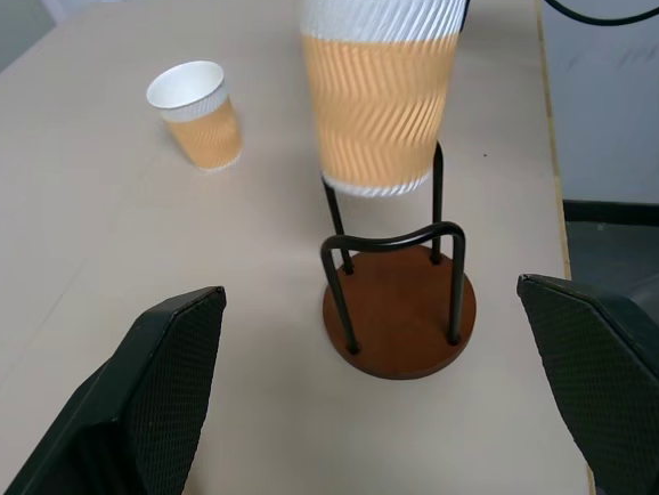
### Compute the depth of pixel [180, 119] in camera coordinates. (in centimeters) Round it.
about 38 cm

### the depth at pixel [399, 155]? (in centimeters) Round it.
about 21 cm

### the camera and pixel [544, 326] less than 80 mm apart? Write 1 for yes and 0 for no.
0

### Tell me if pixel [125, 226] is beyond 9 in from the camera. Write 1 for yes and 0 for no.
1

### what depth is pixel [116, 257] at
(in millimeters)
about 375 mm

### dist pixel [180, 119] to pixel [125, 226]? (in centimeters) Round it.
about 11 cm

